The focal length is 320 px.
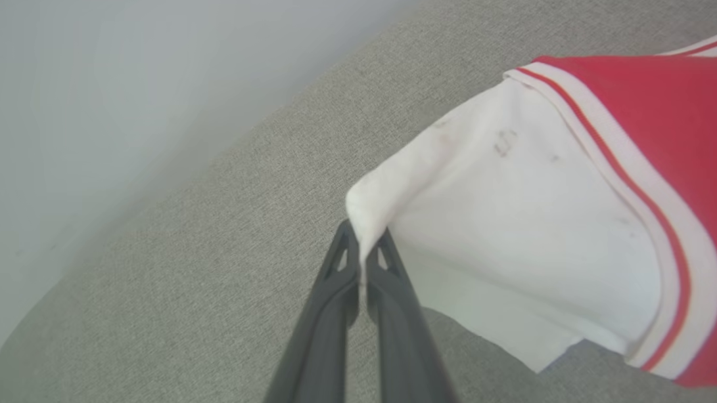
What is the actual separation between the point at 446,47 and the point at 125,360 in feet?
1.045

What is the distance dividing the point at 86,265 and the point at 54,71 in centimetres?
18.8

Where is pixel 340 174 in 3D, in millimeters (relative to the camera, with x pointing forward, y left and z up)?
(220, 12, 18)

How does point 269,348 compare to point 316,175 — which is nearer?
point 269,348

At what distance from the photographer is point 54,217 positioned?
37.6cm

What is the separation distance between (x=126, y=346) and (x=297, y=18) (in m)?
0.349

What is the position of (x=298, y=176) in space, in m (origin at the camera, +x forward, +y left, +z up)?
(0.232, 0.043, 0.018)

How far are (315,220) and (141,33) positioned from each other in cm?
26.9

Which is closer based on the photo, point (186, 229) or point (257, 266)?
point (257, 266)

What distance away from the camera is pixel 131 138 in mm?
375

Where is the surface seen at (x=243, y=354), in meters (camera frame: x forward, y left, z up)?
(0.190, 0.068, -0.090)

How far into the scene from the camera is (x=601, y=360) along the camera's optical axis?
0.136m

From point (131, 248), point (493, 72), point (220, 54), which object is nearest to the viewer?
point (493, 72)

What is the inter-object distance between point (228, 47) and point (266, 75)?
0.055 m

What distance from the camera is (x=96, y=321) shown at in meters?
0.240

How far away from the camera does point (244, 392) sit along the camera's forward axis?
0.181 meters

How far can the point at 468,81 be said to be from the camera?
219 millimetres

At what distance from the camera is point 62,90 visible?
1.040 feet

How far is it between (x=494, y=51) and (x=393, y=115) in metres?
0.085

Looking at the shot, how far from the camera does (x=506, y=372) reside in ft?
0.477

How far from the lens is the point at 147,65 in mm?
335

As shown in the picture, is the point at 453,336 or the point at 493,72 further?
the point at 493,72

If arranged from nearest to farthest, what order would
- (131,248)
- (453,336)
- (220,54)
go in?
(453,336), (131,248), (220,54)
